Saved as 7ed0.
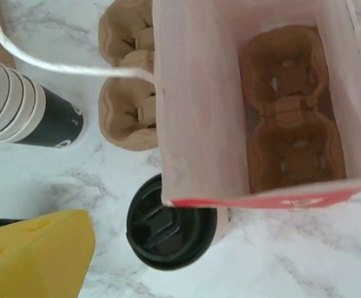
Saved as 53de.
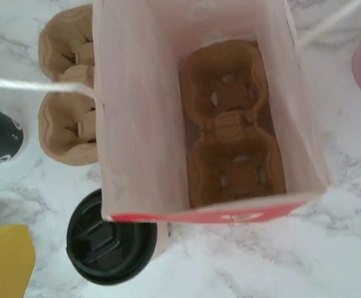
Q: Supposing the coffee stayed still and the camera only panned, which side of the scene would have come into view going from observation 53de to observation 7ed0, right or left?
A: left
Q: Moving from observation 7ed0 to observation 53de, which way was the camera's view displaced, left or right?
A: right
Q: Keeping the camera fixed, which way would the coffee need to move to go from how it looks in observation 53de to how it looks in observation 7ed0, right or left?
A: right
